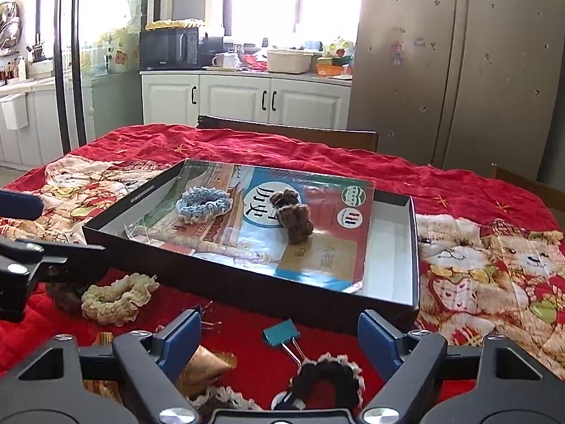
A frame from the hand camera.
Which side edge of the image, left or right, would the black shallow box at (390, 275) reach if pushed sideways along the longest route out?
Answer:
left
Would someone who claims the black shallow box at (390, 275) lies left of the image centre be mistaken?
Answer:
yes
